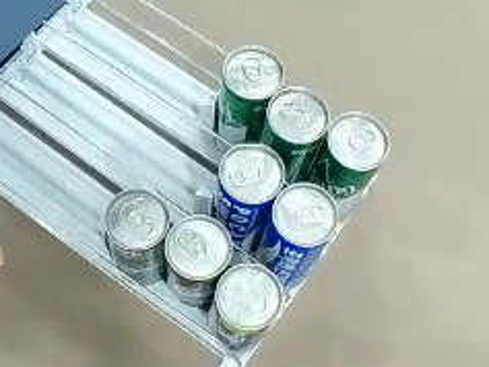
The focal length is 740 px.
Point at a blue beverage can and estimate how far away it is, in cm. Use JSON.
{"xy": [300, 231], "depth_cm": 55.1}
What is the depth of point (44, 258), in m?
0.69
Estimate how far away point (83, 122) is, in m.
0.74
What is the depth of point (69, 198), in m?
0.71
